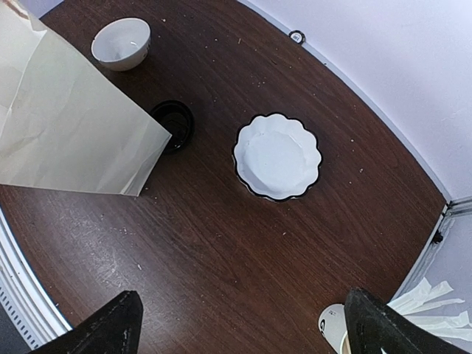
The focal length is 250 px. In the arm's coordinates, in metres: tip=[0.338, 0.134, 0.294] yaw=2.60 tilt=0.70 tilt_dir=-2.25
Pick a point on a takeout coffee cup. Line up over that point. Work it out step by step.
Takeout coffee cup: pixel (332, 322)
Spot straight below the gripper: (223, 264)
Gap right in the picture ~ 0.155 m
Gap up in the picture ~ -0.096 m
Picture right, in the arm's axes = (cos(yaw), sin(yaw)) = (cos(2.60), sin(2.60)) = (-0.857, 0.516)
Picture up, in the arm's axes = (-sin(yaw), cos(yaw)) = (-0.516, -0.857)
Move = gap right * picture right + gap up * picture up = 0.155 * (-0.857, 0.516) + (-0.096) * (-0.516, -0.857) = (-0.083, 0.162) m
Target = tip + move = (0.338, 0.134) + (-0.083, 0.162) = (0.255, 0.296) m
Length of the move = sqrt((-0.083)**2 + 0.162**2) = 0.182 m
Lined up before moving (within 0.02 m)? 0.182 >= 0.02, so no
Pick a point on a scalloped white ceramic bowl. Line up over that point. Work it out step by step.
Scalloped white ceramic bowl: pixel (277, 156)
Spot straight below the gripper: (223, 264)
Gap right in the picture ~ 0.088 m
Gap up in the picture ~ 0.167 m
Picture right, in the arm's axes = (cos(yaw), sin(yaw)) = (cos(2.60), sin(2.60)) = (-0.857, 0.516)
Picture up, in the arm's axes = (-sin(yaw), cos(yaw)) = (-0.516, -0.857)
Move = gap right * picture right + gap up * picture up = 0.088 * (-0.857, 0.516) + 0.167 * (-0.516, -0.857) = (-0.162, -0.098) m
Target = tip + move = (0.338, 0.134) + (-0.162, -0.098) = (0.176, 0.036) m
Length of the move = sqrt((-0.162)**2 + (-0.098)**2) = 0.189 m
Lined up before moving (within 0.02 m)? 0.189 >= 0.02, so no
